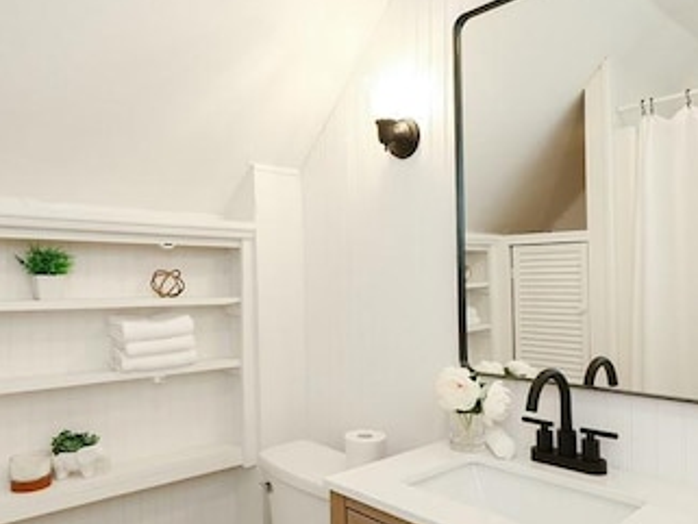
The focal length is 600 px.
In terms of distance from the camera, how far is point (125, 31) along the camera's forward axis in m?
1.60

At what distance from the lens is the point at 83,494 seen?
5.81 ft

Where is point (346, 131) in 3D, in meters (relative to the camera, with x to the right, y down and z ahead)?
(-0.01, -0.44, 2.04)

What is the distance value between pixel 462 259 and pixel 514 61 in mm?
535

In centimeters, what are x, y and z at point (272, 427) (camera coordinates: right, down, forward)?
(-27, 60, 214)

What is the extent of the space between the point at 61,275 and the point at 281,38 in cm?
98

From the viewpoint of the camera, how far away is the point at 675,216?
50.0 inches

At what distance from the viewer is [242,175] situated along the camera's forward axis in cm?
217

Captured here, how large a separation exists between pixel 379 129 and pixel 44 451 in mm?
1442

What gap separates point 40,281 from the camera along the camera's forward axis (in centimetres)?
178

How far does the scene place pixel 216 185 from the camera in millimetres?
2137

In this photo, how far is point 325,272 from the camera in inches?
83.9

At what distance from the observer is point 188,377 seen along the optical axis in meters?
2.15

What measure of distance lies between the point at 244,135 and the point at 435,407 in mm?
1083

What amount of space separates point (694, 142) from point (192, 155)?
57.0 inches

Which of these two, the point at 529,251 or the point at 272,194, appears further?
the point at 272,194

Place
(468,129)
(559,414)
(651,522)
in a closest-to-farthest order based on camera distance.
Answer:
1. (651,522)
2. (559,414)
3. (468,129)

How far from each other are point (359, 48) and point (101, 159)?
894 millimetres

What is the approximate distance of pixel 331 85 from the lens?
2.02 m

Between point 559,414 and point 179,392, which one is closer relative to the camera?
point 559,414

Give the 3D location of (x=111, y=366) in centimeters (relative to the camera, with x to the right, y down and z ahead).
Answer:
(-78, 35, 196)

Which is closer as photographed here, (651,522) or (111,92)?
(651,522)

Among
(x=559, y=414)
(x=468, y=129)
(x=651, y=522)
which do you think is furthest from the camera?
(x=468, y=129)
